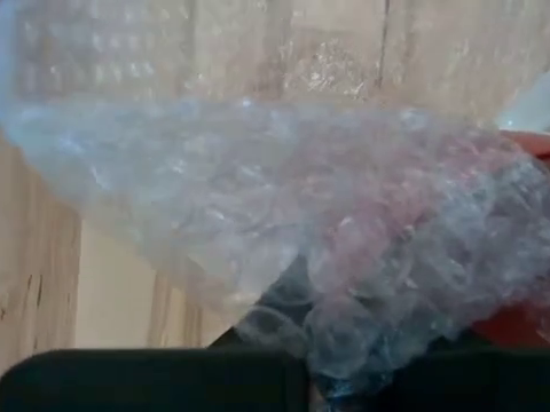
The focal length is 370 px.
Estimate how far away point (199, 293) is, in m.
0.185
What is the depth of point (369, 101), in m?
0.185
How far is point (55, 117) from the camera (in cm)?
17.0
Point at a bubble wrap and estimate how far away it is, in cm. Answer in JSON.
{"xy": [250, 182], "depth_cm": 17.8}
